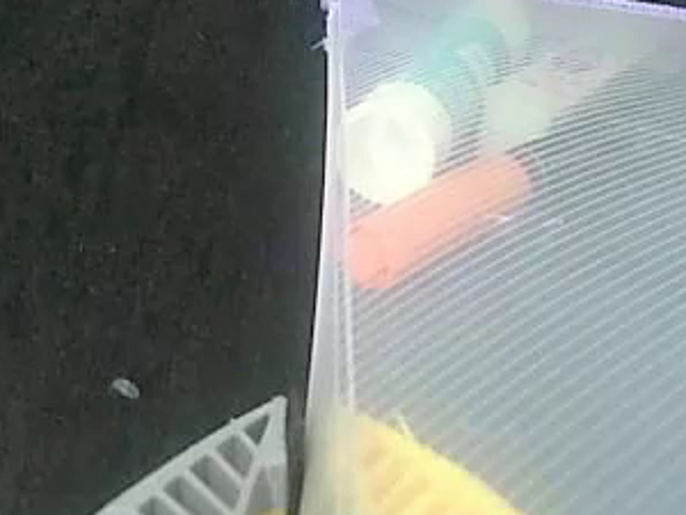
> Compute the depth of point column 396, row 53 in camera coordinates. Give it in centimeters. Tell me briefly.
Depth: 26.3 centimeters.
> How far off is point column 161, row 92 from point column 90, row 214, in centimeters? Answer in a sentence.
The distance is about 3.5 centimeters.
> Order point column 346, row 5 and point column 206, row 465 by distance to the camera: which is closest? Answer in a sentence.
I'd say point column 206, row 465.
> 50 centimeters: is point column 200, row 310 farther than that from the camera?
no
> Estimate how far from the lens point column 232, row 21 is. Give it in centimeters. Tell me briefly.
Close to 26.7 centimeters.
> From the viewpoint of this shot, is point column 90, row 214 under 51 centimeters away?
yes
